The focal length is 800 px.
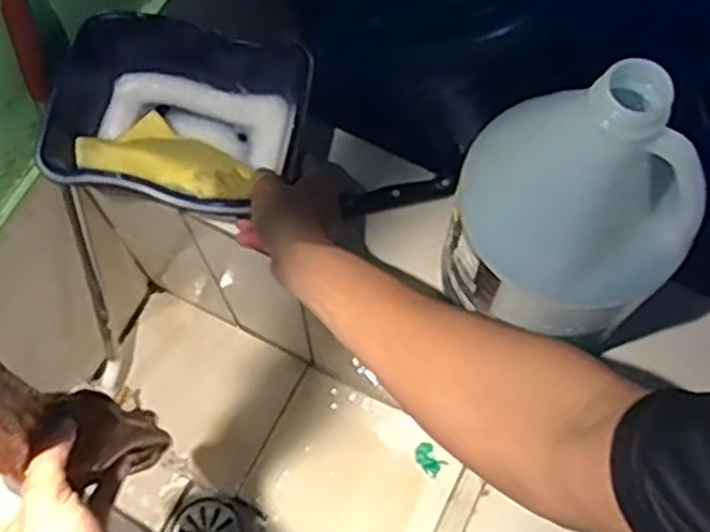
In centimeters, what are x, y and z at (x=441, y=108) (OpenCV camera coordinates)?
(7.4, -13.4, 68.3)

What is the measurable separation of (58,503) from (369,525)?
22.33 inches

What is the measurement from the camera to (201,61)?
0.713 metres

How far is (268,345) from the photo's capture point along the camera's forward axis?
103.3 cm

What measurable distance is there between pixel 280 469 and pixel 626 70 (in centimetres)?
70.8

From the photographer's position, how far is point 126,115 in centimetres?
71.2

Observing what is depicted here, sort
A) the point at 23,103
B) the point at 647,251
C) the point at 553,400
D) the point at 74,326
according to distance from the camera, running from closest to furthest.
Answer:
the point at 553,400 → the point at 647,251 → the point at 23,103 → the point at 74,326

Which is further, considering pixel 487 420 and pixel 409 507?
pixel 409 507

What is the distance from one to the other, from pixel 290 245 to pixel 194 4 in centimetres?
49.1

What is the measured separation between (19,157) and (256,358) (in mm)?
423

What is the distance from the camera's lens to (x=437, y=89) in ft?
2.206

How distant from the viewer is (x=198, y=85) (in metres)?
0.715

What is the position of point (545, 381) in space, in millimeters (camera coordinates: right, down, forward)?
(102, 62, 431)

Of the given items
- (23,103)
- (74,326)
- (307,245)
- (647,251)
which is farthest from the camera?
(74,326)

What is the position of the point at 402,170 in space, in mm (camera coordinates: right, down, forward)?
(43, -86, 713)

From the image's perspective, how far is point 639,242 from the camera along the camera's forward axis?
1.594 feet

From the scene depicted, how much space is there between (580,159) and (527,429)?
15.2 cm

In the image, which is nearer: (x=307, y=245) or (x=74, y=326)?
(x=307, y=245)

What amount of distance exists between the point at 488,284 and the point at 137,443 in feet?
0.869

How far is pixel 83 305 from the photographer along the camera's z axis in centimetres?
93.8

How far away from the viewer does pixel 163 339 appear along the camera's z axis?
1.038 meters

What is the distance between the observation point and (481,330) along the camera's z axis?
472 mm

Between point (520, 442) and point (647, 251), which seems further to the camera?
point (647, 251)
